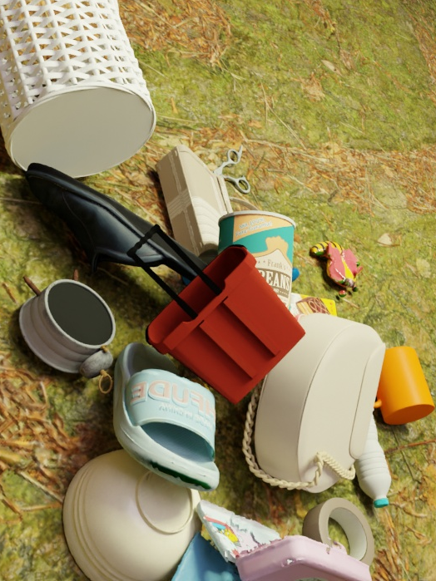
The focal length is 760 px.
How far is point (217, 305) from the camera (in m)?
0.760
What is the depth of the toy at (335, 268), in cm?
126.5
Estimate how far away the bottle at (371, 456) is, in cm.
105.4
